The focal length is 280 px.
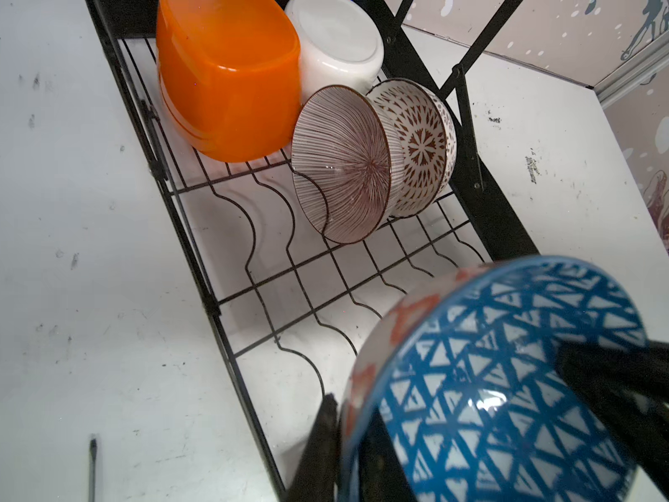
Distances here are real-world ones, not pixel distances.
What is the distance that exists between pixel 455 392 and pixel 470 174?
9.11 inches

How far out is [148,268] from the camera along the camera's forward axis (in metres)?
0.228

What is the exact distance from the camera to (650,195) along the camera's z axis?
0.545 meters

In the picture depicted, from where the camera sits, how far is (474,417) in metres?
0.130

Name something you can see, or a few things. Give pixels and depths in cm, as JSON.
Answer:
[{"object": "white bowl", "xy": [338, 47], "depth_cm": 25.6}, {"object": "purple-striped bowl", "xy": [343, 165], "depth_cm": 25.5}, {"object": "dark-patterned bowl", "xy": [421, 147], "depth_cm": 22.7}, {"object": "orange bowl", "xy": [230, 87], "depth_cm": 19.3}]

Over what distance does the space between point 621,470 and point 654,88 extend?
2.617 ft

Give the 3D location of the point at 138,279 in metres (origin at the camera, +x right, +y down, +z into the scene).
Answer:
(-0.150, 0.020, 0.223)

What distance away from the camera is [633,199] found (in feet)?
1.612

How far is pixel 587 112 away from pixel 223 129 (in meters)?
0.697

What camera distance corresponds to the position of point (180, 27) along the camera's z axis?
0.181m

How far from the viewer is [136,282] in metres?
0.223

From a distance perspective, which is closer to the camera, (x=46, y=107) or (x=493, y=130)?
(x=46, y=107)

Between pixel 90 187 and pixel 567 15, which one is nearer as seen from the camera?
pixel 90 187

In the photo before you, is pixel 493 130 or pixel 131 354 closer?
pixel 131 354

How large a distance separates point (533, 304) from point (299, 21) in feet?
0.915

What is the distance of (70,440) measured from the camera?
0.187 meters

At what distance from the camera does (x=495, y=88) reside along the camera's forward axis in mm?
462

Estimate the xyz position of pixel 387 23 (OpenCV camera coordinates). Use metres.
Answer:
(0.062, -0.247, 0.319)
